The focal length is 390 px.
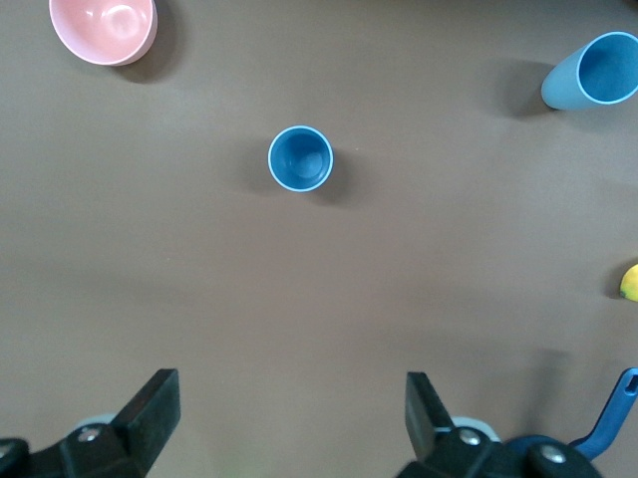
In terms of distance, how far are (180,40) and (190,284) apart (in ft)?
1.190

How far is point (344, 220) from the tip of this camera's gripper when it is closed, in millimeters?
433

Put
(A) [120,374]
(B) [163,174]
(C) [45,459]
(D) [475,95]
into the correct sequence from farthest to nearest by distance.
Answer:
(A) [120,374] → (B) [163,174] → (D) [475,95] → (C) [45,459]

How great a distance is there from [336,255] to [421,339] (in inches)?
7.52

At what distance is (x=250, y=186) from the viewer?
581 millimetres

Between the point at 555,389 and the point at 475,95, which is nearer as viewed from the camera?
the point at 475,95

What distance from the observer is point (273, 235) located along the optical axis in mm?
592

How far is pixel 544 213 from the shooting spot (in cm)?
57.1

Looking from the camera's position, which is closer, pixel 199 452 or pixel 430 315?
pixel 430 315

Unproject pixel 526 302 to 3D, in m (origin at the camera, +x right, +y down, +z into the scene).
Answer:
(0.318, 0.096, 0.594)

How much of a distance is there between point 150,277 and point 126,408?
0.536 m

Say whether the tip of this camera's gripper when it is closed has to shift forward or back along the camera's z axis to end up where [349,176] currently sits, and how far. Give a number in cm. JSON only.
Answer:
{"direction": "forward", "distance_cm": 41.0}

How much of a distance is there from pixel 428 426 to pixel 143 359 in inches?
24.89

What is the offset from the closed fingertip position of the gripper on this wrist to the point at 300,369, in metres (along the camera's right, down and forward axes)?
(-0.024, 0.152, 0.465)

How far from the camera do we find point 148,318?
62.4 cm

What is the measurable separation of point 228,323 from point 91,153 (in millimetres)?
335

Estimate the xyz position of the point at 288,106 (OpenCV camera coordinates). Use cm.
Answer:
(-4.8, -19.6, 55.9)

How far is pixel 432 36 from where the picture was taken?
1.758ft

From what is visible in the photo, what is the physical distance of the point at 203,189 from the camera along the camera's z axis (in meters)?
0.584

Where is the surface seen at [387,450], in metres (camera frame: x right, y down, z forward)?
(0.111, 0.356, 0.648)

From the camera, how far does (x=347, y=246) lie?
23.27 inches

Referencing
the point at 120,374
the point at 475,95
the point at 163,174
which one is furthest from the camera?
the point at 120,374

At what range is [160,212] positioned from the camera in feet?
1.946

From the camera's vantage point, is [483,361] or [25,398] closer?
[483,361]

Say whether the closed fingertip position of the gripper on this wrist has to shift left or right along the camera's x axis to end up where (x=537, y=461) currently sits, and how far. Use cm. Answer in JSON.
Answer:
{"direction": "right", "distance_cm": 6.4}

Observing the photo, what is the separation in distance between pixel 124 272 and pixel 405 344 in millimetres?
462

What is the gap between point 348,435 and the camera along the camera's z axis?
64.6 cm
